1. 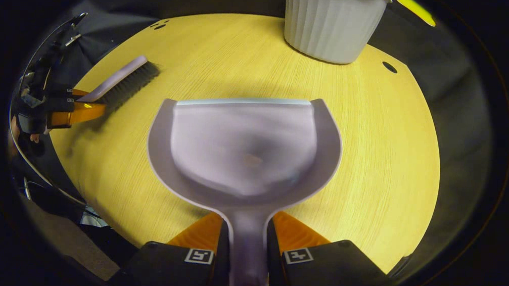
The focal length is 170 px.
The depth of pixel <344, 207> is 7 inches.
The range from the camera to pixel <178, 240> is 3 inches.
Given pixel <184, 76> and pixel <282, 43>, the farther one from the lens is pixel <282, 43>.
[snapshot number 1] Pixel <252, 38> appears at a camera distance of 12 inches.
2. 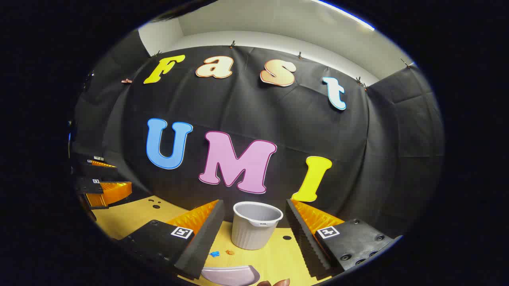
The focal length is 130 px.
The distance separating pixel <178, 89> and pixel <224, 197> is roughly 32 inches.
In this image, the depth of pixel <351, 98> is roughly 27 inches.
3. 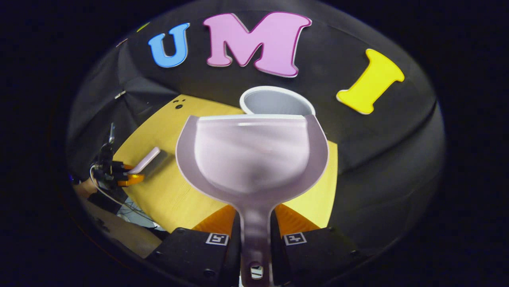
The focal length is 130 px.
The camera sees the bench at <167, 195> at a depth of 13 inches.
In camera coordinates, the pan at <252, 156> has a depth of 7 inches.
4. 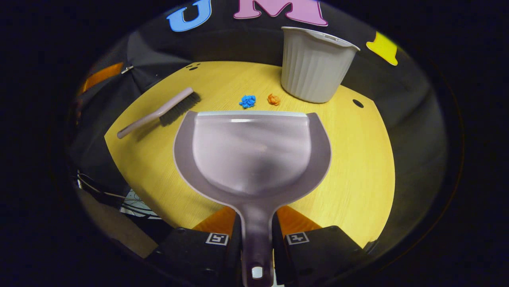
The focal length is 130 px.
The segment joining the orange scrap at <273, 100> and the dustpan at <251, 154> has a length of 9 inches.
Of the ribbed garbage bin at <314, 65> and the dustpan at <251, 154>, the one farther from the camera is the ribbed garbage bin.
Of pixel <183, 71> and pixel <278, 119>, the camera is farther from pixel <183, 71>.
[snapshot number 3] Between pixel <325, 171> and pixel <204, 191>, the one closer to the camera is pixel <204, 191>.
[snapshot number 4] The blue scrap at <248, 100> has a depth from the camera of 13 inches.
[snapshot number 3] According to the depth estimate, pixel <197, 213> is 12 inches from the camera.
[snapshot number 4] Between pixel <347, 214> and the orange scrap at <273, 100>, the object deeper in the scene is the orange scrap at <273, 100>.
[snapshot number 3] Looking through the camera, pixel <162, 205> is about 11 inches away.
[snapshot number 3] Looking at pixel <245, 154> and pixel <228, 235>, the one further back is pixel <245, 154>.
